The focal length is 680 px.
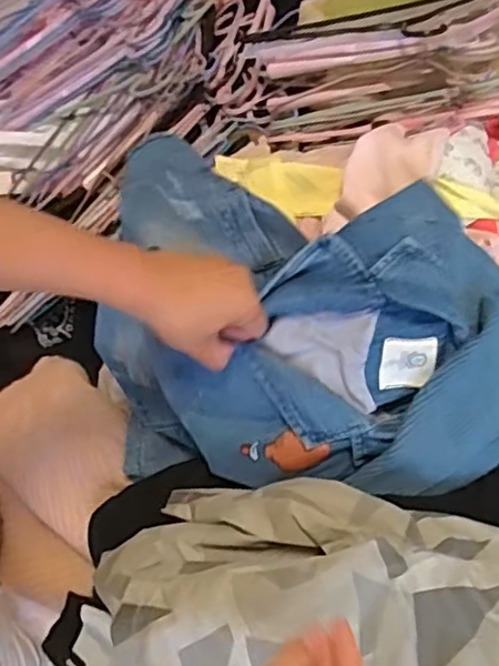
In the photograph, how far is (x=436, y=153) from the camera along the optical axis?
0.63 meters

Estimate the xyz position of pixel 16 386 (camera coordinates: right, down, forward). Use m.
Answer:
(-0.286, 0.066, 0.862)

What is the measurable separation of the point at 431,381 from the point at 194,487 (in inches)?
9.84

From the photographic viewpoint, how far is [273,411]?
618 millimetres

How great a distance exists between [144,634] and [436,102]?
617 mm

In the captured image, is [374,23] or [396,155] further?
[374,23]

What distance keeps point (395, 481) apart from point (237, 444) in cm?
15.0

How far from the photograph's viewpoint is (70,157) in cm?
99.2

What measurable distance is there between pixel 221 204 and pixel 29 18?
0.67m

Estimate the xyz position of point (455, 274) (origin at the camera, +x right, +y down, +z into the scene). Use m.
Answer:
(0.187, -0.053, 0.604)

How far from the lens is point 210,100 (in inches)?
36.46

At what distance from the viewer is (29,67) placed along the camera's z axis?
3.443ft

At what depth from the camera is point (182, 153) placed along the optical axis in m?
0.64

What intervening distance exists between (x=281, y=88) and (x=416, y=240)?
1.205 feet

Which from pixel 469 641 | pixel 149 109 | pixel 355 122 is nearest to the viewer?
pixel 469 641

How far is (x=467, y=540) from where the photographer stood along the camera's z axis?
22.65 inches

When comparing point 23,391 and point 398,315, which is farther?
point 23,391

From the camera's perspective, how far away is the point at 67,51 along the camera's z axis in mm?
1040

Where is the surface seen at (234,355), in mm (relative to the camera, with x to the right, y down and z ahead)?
(-12, 19, 596)

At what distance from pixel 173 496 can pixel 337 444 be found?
17.2cm

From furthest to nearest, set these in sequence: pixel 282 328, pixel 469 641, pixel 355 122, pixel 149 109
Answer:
pixel 149 109 > pixel 355 122 > pixel 282 328 > pixel 469 641

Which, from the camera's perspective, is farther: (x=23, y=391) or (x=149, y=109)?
(x=149, y=109)

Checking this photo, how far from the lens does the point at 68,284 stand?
45.6 centimetres
